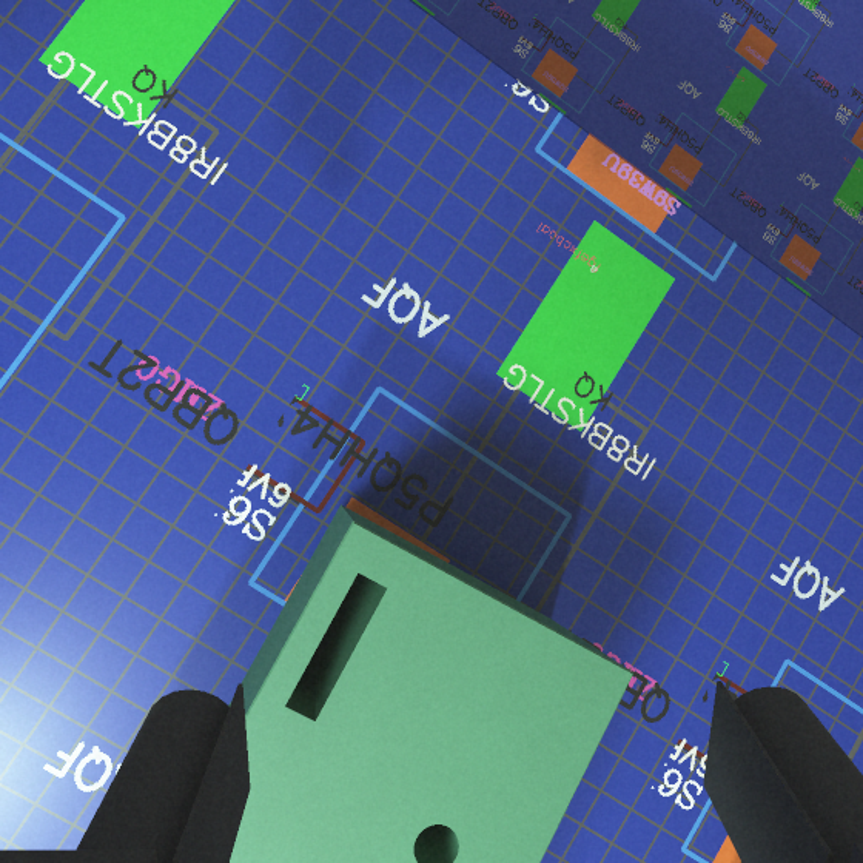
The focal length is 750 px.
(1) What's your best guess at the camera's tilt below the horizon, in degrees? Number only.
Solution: 80
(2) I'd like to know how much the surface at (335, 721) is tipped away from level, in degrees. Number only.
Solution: 0
